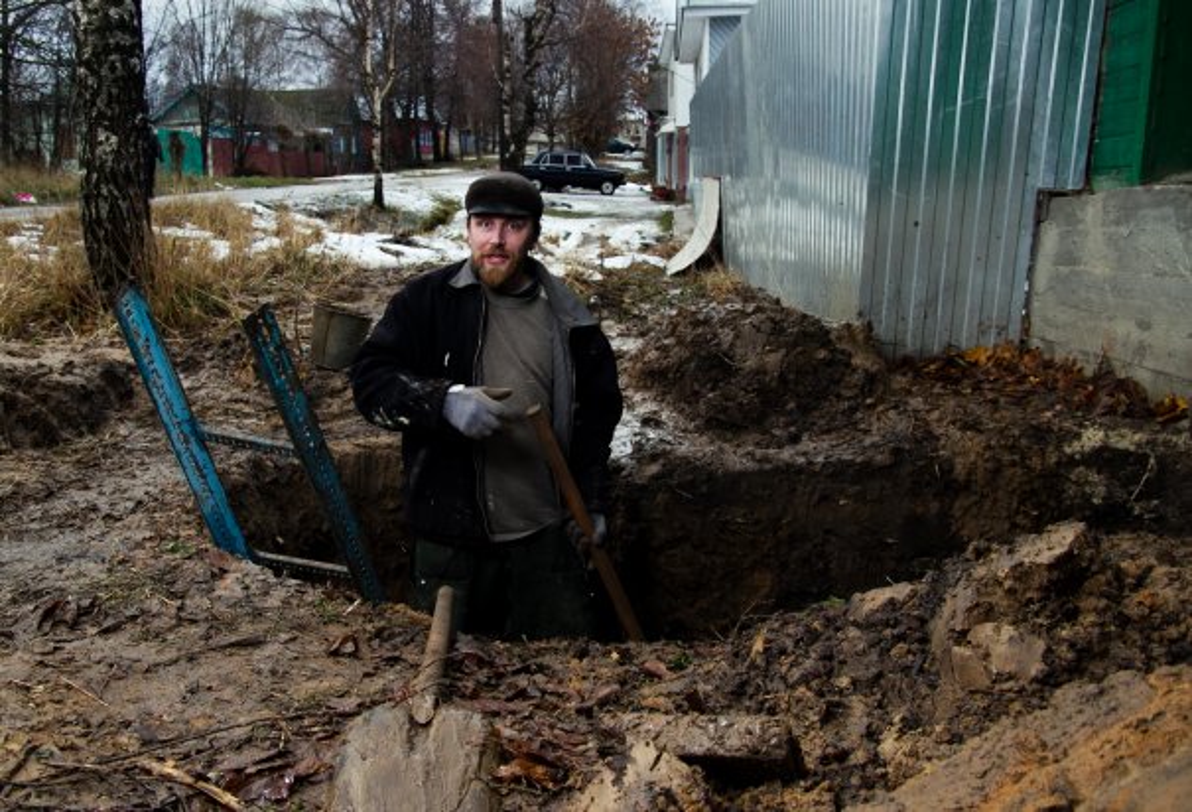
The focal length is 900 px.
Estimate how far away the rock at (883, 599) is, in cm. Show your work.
Opposite edges: (847, 611), (918, 591)
Actual size ≈ 23.9 cm
Apparent size = sqrt((918 - 847)^2 + (611 - 591)^2) = 74 px
Depth = focal length * actual size / apparent size = 900 * 23.9 / 74 = 290.7 cm
